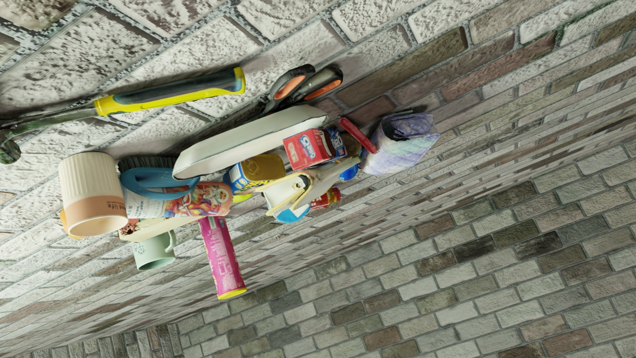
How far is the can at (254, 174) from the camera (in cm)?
91.7
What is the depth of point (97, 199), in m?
0.658
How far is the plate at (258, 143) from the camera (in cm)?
73.7
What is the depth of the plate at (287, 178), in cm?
108.6
